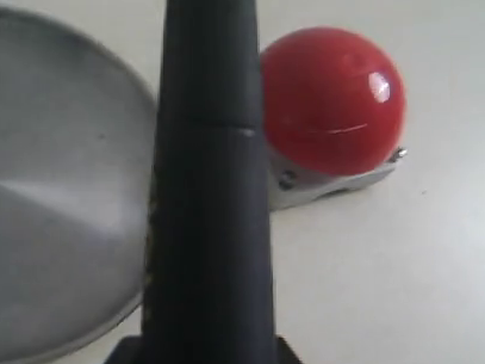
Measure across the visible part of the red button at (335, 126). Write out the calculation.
Physical span ≈ 9.1 cm
Endpoints: (329, 28), (340, 191)
Span in pixels = √((340 − 329)² + (191 − 28)²) = 163 px
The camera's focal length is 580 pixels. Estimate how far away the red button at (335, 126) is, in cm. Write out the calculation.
Distance = focal length × physical span ÷ span in pixels = 580 × 9.1 ÷ 163 = 32.4 cm
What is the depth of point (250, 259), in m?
0.095
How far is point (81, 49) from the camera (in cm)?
33.9
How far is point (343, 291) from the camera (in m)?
0.335
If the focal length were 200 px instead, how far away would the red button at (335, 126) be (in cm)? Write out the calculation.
Distance = focal length × physical span ÷ span in pixels = 200 × 9.1 ÷ 163 = 11.2 cm
